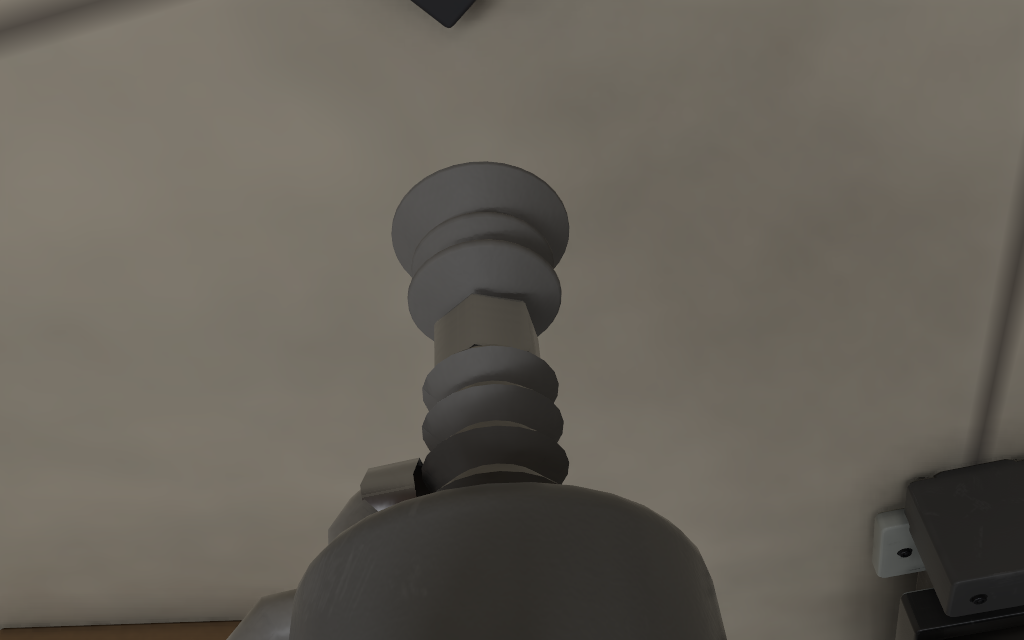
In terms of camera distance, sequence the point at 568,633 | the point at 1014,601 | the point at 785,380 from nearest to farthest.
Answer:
the point at 568,633, the point at 785,380, the point at 1014,601

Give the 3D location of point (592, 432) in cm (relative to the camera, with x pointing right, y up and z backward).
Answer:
(3.8, -5.4, -42.2)

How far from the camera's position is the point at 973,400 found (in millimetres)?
424

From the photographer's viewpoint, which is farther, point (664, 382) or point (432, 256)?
point (664, 382)

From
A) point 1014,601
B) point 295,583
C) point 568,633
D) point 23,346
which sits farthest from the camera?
point 295,583

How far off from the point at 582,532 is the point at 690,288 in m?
0.30

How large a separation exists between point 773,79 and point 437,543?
0.26 metres

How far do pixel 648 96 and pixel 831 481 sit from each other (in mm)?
267

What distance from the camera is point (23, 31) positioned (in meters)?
0.26

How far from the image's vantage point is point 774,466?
45.3 cm

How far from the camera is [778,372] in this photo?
0.40m

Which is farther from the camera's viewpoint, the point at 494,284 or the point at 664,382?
the point at 664,382

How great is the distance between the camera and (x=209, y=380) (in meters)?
0.38

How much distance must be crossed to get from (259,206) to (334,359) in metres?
0.08

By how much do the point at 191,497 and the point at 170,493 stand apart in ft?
0.03

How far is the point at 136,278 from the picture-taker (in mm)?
333

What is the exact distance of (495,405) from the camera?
95 mm

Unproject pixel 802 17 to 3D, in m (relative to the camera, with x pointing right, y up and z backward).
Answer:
(0.091, 0.094, -0.275)

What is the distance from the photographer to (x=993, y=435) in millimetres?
446

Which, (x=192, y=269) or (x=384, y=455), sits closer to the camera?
(x=192, y=269)

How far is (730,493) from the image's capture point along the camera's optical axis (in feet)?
1.54

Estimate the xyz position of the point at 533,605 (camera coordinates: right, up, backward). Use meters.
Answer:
(0.002, -0.021, -0.064)

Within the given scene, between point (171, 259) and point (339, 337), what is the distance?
72 mm
